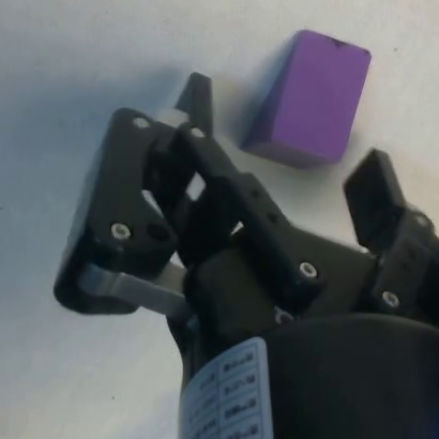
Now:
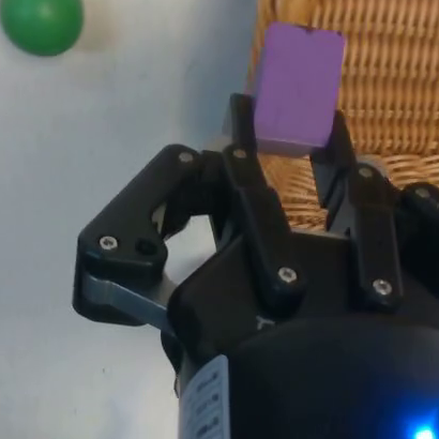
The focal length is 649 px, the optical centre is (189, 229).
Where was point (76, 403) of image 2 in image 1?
[120, 390]
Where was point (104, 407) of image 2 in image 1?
[155, 402]
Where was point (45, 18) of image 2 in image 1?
out of view
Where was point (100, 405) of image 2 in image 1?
[151, 398]
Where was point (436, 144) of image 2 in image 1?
out of view
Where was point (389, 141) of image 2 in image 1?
out of view
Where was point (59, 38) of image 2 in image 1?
out of view
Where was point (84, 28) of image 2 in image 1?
out of view
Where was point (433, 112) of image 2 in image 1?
out of view
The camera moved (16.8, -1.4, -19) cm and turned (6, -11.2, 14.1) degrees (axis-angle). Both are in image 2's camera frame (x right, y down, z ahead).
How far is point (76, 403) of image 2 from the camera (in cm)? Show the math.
In image 1: (120, 390)
Lens distortion: small
With the camera's turn undone = (120, 390) rotated by (-6, 11.2, -14.1) degrees = (297, 461)
Parallax in x = 297 - 76 = 221 px
Pixels from centre = 297 - 189 = 108 px
Depth = (focal length * move right - pixels from centre * move ahead) / parallax = (649 * 16.8 - 108 * (-19)) / 221 = (10903.2 - (-2052)) / 221 = 12955.2 / 221 = 58.6 cm
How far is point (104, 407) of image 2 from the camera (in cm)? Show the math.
In image 1: (155, 402)
Lens distortion: small
With the camera's turn undone = (155, 402) rotated by (-6, 11.2, -14.1) degrees = (337, 467)
Parallax in x = 337 - 104 = 233 px
Pixels from centre = 337 - 189 = 148 px
Depth = (focal length * move right - pixels from centre * move ahead) / parallax = (649 * 16.8 - 148 * (-19)) / 233 = (10903.2 - (-2812)) / 233 = 13715.2 / 233 = 58.9 cm
